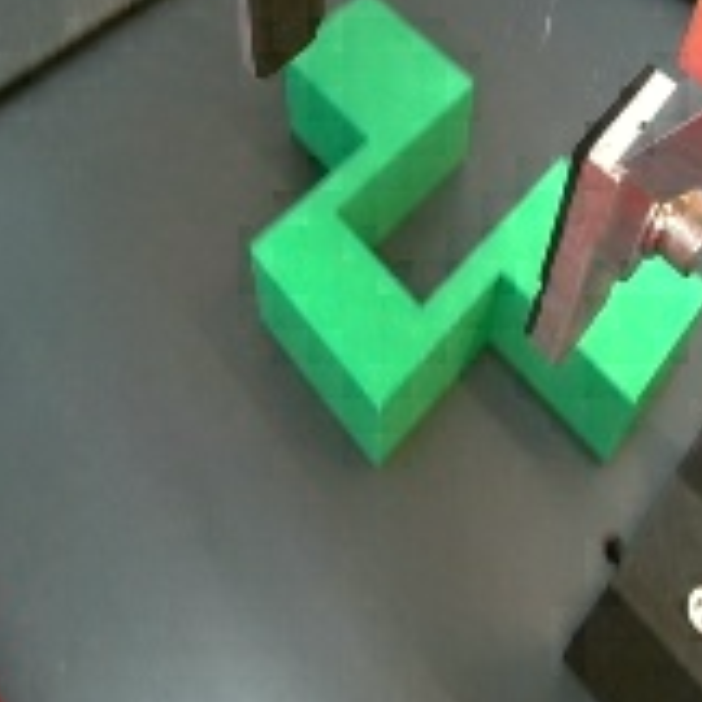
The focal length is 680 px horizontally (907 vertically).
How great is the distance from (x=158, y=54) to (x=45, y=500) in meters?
0.163

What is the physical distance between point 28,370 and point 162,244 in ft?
0.190

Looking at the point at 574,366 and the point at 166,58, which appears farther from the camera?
the point at 166,58

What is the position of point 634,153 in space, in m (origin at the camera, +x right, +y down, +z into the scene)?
(0.045, -0.024, 0.106)

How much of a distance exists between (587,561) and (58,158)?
0.762 feet

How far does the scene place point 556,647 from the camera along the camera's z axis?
0.197m

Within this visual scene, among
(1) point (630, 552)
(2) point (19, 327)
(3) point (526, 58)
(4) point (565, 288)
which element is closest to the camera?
(4) point (565, 288)

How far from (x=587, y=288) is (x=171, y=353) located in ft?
0.515

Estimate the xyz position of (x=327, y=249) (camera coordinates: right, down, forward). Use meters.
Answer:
(-0.008, -0.025, 0.219)

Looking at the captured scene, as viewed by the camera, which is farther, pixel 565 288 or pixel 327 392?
pixel 327 392

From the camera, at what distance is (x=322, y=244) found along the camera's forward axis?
0.220 meters

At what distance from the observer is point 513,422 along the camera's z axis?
0.743ft

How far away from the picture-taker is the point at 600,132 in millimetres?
109

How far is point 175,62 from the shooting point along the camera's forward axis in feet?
0.994

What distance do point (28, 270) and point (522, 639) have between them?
19.9cm

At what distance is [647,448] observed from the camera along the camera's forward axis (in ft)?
0.729

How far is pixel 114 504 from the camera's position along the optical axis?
216mm

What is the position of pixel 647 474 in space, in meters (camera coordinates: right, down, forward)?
(0.096, 0.030, 0.218)

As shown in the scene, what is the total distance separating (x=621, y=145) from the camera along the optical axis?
4.24 inches

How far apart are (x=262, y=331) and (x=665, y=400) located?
14.0cm

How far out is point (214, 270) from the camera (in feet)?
0.833

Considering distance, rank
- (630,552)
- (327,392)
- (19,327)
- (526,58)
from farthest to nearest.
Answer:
(526,58) > (19,327) > (327,392) > (630,552)

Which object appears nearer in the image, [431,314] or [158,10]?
[431,314]
